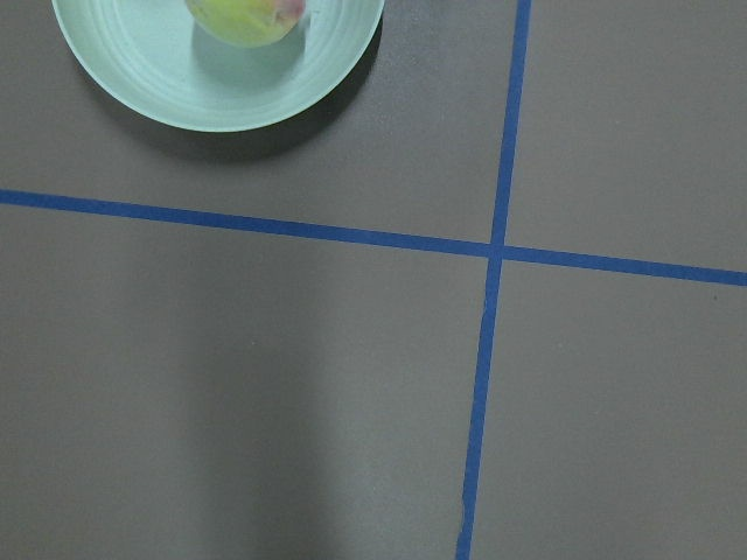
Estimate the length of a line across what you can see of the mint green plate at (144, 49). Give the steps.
Real span ≈ 18.0 cm
Edge pixels: (83, 65), (354, 65)
Apparent span = 354 − 83 = 271 px
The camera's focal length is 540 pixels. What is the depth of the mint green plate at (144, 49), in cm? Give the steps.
Depth = focal length × real span / apparent span = 540 × 18.0 / 271 = 35.9 cm
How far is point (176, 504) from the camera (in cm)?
39.0
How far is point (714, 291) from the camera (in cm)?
40.0
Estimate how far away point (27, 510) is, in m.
0.387
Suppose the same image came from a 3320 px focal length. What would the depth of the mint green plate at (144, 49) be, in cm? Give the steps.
Depth = focal length × real span / apparent span = 3320 × 18.0 / 271 = 220.5 cm
